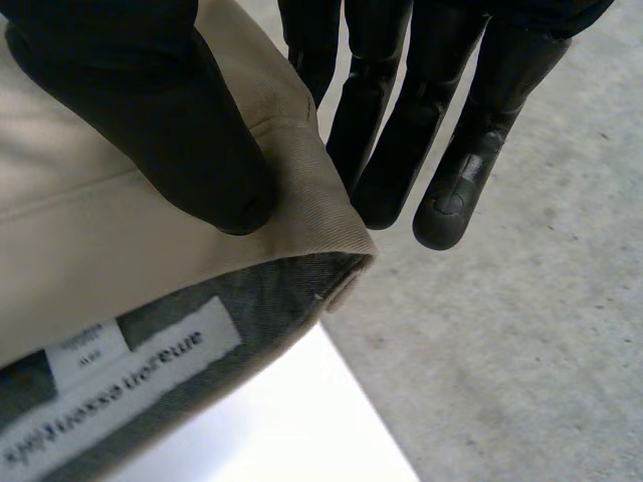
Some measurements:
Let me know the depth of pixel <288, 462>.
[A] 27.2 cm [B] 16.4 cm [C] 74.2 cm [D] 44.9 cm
[D]
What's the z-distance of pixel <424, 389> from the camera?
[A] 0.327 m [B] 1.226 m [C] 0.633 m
[C]
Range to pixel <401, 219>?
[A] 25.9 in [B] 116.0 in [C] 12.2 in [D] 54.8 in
[A]
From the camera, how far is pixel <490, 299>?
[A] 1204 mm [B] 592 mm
[B]
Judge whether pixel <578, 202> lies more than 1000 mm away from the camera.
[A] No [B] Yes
[A]
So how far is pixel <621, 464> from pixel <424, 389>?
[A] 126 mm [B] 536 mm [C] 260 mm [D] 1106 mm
[C]
